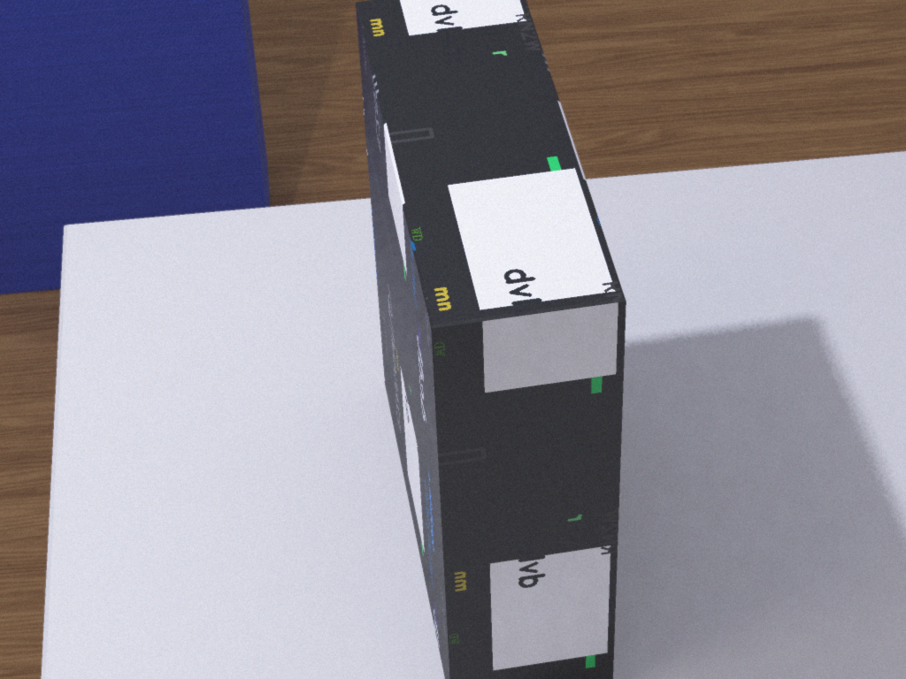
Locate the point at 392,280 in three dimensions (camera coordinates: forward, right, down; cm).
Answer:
(74.8, -2.1, -2.1)

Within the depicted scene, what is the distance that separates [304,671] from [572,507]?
13.9cm

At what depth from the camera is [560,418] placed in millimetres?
657

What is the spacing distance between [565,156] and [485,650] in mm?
176

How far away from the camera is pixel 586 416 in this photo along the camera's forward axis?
658 mm

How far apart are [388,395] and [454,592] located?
16.3 centimetres

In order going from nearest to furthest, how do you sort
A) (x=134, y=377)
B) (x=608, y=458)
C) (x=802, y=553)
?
(x=608, y=458) < (x=802, y=553) < (x=134, y=377)

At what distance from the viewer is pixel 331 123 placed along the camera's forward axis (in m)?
2.411

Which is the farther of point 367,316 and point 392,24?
point 367,316

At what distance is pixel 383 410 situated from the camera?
86.1 centimetres

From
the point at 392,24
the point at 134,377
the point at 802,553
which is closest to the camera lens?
the point at 392,24

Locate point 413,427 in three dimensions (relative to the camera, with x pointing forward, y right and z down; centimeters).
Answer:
(74.4, -1.4, 3.1)

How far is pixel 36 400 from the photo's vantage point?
6.922 feet

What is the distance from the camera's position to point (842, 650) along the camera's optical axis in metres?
0.767

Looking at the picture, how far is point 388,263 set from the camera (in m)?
0.753

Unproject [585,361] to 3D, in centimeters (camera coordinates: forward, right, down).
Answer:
(64.1, 4.0, 0.7)

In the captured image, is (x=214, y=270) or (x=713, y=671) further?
(x=214, y=270)

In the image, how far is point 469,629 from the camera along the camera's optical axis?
72.2 cm

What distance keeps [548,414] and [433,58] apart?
0.136m

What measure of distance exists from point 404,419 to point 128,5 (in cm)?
128.1

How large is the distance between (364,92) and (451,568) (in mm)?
175

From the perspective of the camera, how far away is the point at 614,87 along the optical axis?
2.441 meters
